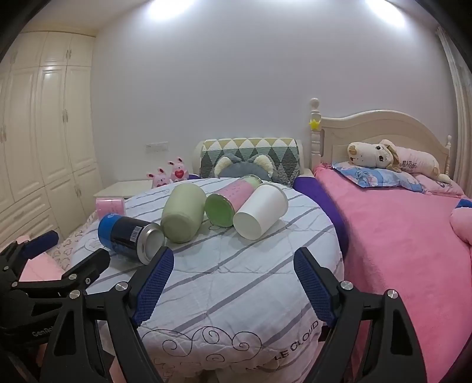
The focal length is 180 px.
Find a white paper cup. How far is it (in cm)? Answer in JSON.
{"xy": [268, 204], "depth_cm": 28.2}
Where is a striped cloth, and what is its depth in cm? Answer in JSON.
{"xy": [233, 310], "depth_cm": 16.7}
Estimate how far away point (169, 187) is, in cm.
56.1
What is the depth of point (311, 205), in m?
0.38
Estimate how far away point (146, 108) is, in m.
1.30
